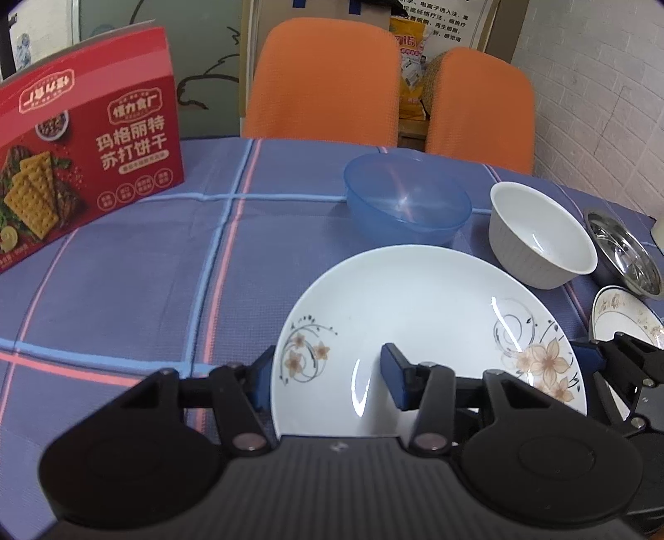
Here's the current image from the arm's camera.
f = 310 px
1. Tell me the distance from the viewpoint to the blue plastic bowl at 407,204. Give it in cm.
Around 27.3 cm
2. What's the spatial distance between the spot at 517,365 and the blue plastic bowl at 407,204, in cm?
Around 17.0 cm
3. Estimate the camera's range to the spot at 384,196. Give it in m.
Around 0.270 m
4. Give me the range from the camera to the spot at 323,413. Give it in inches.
Around 5.2 in
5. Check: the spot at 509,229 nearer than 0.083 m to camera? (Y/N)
N
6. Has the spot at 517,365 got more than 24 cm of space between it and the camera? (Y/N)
N
